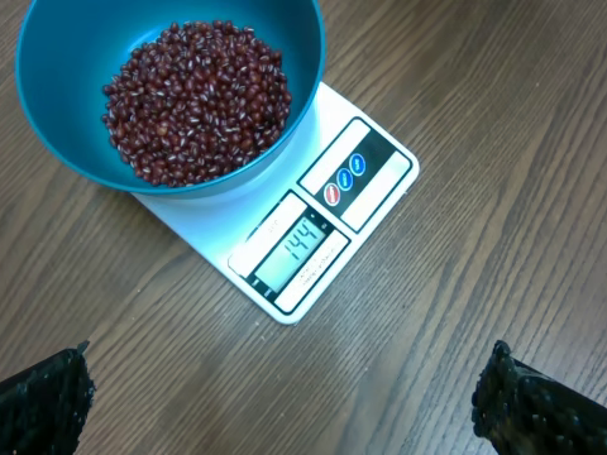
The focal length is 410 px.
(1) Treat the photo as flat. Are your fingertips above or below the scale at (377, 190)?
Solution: below
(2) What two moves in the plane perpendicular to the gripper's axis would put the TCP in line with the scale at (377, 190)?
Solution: 6.1 centimetres to the right, 3.1 centimetres down
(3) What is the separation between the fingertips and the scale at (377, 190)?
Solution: 21.3 centimetres
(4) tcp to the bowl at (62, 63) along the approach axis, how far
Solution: 19.5 centimetres
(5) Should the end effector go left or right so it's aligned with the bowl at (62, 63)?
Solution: left
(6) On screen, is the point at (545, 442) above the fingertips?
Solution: no
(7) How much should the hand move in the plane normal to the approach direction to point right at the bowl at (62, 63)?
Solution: 13.9 centimetres to the left, 5.3 centimetres up
